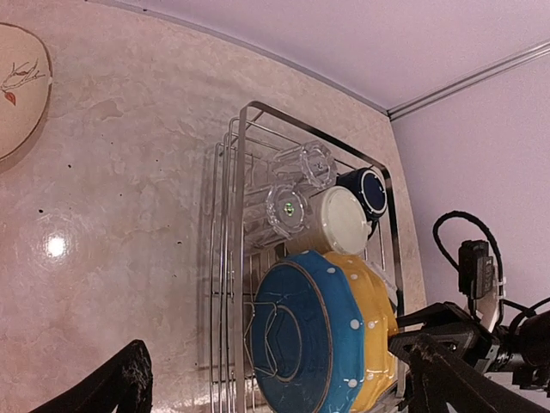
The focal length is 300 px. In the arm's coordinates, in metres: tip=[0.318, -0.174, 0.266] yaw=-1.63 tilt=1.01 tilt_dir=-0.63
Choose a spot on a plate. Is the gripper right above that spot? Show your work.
Plate: pixel (308, 326)
Going straight down, the gripper lands at: (120, 319)
Error right in the picture: about 0.127 m
Error up in the picture: about 0.002 m
Picture right, in the arm's axes = (cos(yaw), sin(yaw)) = (cos(-1.63), sin(-1.63)) = (-0.059, -0.998)
Picture up, in the arm's axes = (-sin(yaw), cos(yaw)) = (0.998, -0.059)
Move = error right * picture right + error up * picture up = 0.127 * (-0.059, -0.998) + 0.002 * (0.998, -0.059) = (-0.005, -0.127) m
Target = tip + move = (0.318, -0.174) + (-0.005, -0.127) = (0.313, -0.301) m
Distance to move = sqrt((-0.005)^2 + (-0.127)^2) = 0.127 m
Lined up (within 0.02 m)? 0.127 >= 0.02, so no
